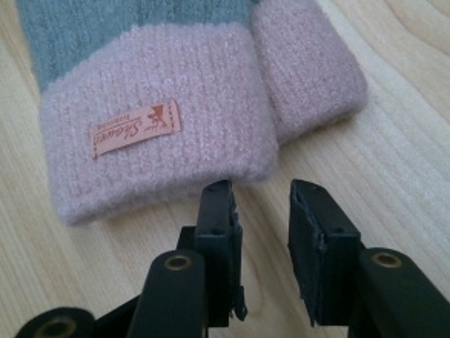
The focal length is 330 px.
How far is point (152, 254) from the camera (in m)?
0.126
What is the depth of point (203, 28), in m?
0.125
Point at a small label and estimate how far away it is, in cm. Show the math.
Pixel: (135, 129)
Edge pixels: (91, 141), (177, 113)
Size in pixels = √((177 - 91)² + (141 - 113)²) = 90 px
Physical size ≈ 3.3 cm
Depth = focal length · physical size / size in pixels = 330 · 3.3 / 90 = 12.1 cm
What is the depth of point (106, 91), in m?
0.124
